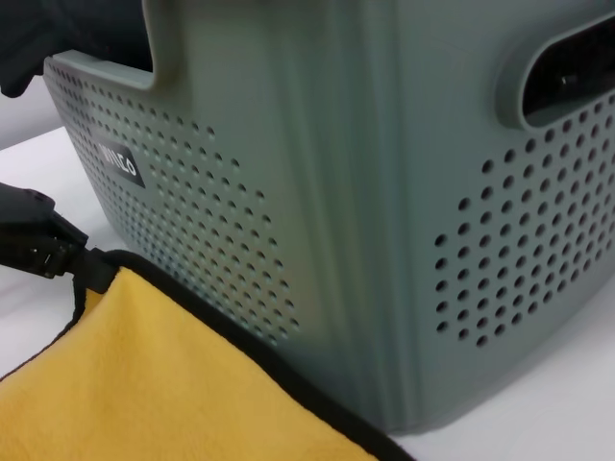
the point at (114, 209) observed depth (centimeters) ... 37.0
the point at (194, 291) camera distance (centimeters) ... 31.9
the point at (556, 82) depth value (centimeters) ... 20.1
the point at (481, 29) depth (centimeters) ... 16.6
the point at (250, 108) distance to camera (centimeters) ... 18.3
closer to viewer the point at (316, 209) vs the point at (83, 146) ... point at (316, 209)
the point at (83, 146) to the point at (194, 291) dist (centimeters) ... 11.6
